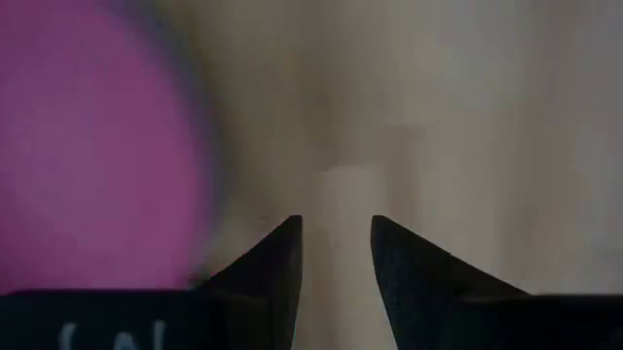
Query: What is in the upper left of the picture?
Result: It is a round pink object that looks like a plate, partly cut off by the edge of the photo.
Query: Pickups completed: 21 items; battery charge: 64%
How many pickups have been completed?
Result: 21 items
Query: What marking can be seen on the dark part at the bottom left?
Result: There is pale lettering on it, partly cut off by the bottom edge.
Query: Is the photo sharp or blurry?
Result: Blurry, and rather dark.
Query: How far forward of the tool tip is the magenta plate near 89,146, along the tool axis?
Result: Roughly 92 mm
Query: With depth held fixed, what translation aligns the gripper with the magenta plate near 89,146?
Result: Left: 150 mm, then up: 8 mm
